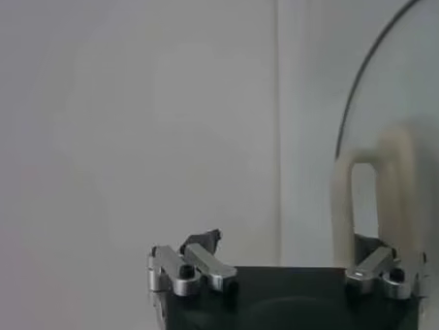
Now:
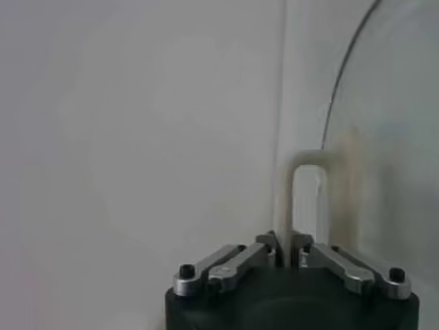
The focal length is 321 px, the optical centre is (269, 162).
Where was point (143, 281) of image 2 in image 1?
[149, 287]
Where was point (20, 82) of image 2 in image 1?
[6, 92]
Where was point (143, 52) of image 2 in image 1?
[133, 54]
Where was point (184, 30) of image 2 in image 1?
[174, 29]
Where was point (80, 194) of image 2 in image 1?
[78, 203]
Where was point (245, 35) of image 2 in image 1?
[236, 30]
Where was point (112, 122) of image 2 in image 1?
[106, 127]
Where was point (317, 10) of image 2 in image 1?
[310, 0]
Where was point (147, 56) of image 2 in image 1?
[138, 57]
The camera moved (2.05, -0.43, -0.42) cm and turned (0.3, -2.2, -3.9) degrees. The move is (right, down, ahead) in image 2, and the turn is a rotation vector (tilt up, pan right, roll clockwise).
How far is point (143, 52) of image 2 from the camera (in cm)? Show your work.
In image 1: (133, 54)
Lens distortion: small
Without the rotation = (133, 54) rotated by (-0.3, 2.2, 3.9) degrees = (155, 49)
Shift in x = 155 - 143 = 12 px
Pixels from centre = 155 - 269 = -114 px
Depth = (focal length × move right - pixels from centre × move ahead) / shift = (321 × 2.05 - (-114) × (-0.42)) / 12 = (658.05 - 47.88) / 12 = 610.17 / 12 = 50.8 cm
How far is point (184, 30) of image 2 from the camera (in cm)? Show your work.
In image 1: (174, 29)
Lens distortion: small
Without the rotation = (174, 29) rotated by (-0.3, 2.2, 3.9) degrees = (196, 27)
Shift in x = 196 - 184 = 12 px
Pixels from centre = 196 - 269 = -73 px
Depth = (focal length × move right - pixels from centre × move ahead) / shift = (321 × 2.05 - (-73) × (-0.42)) / 12 = (658.05 - 30.66) / 12 = 627.39 / 12 = 52.3 cm
